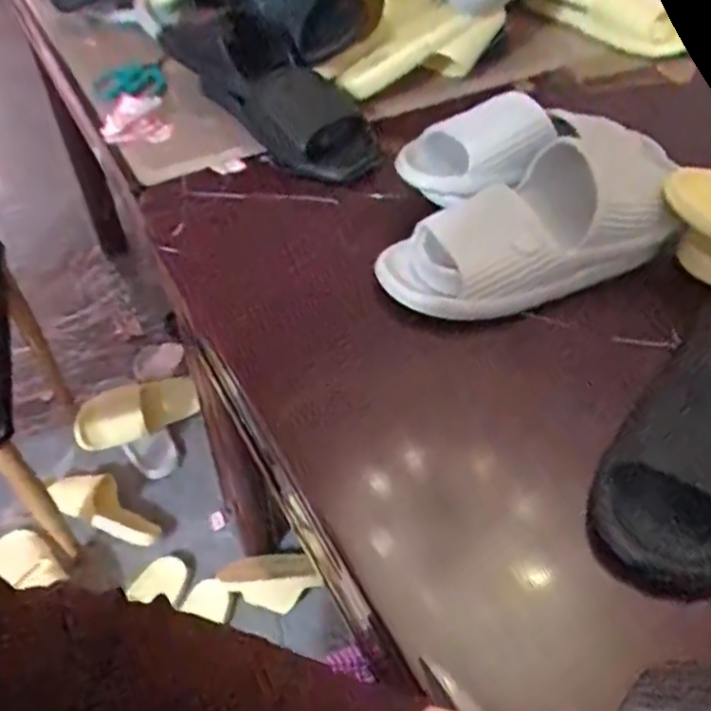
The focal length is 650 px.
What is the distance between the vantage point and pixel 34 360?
1376 millimetres

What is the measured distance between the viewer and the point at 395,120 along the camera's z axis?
32.97 inches

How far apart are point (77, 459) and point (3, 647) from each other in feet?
3.598

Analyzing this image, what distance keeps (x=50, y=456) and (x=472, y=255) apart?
1.088 metres

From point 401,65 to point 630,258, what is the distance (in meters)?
0.378

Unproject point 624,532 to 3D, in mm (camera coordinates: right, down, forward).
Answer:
(168, 111, 408)

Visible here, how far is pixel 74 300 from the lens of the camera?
5.903ft

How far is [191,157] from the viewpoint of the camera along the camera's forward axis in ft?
2.376

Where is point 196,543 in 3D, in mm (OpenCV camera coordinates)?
(-299, 355, 1230)

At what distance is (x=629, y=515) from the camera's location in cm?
40.7

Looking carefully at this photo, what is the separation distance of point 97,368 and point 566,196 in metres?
1.262

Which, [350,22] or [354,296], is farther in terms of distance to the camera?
[354,296]

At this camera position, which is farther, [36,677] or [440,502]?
[440,502]

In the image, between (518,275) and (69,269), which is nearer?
(518,275)

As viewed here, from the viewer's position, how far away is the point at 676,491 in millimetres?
399

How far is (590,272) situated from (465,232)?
114mm

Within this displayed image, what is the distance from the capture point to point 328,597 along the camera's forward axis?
112.6 centimetres

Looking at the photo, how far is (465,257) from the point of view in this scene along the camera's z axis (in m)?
0.544

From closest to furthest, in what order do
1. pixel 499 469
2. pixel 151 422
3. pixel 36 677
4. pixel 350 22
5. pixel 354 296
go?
pixel 36 677 → pixel 350 22 → pixel 354 296 → pixel 151 422 → pixel 499 469

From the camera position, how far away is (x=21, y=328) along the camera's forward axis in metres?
1.303

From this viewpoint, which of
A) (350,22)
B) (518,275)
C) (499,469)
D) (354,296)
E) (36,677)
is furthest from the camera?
(499,469)

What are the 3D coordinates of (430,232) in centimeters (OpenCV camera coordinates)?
(6.5, -10.5, 56.0)

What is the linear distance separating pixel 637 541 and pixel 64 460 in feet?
3.908
